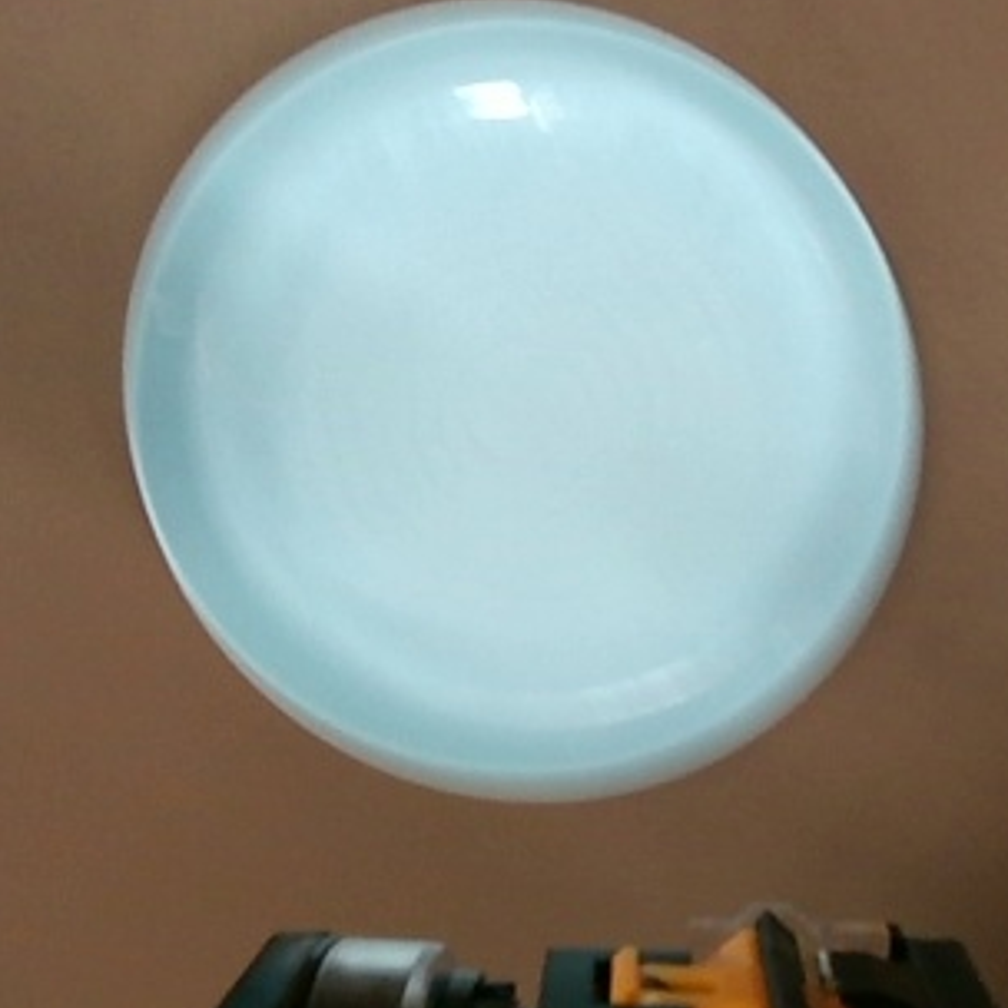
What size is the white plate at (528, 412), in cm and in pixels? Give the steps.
Real size ≈ 19.5 cm
Edges: (232, 111), (809, 688)
Apparent size = √((809 - 232)² + (688 - 111)²) = 816 px
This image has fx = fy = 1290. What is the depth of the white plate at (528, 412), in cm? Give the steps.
Depth = focal length · real size / apparent size = 1290 · 19.5 / 816 = 30.8 cm
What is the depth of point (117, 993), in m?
0.367
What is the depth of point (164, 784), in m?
0.350
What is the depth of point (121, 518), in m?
0.331
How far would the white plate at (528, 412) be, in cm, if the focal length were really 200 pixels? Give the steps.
Depth = focal length · real size / apparent size = 200 · 19.5 / 816 = 4.8 cm
